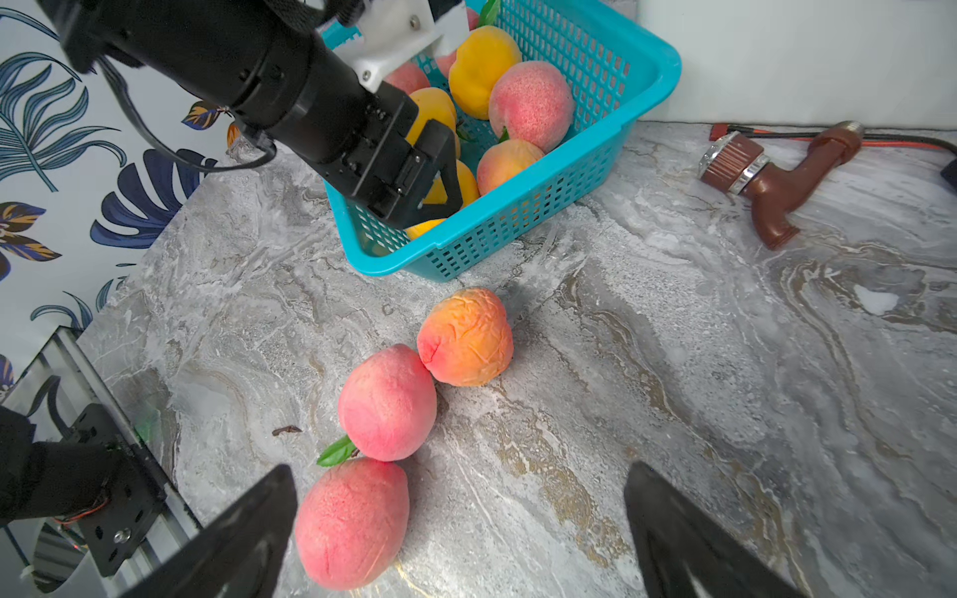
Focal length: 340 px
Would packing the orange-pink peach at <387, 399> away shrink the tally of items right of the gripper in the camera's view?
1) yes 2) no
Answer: 2
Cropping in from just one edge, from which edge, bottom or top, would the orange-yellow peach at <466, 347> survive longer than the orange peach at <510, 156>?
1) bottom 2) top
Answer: 2
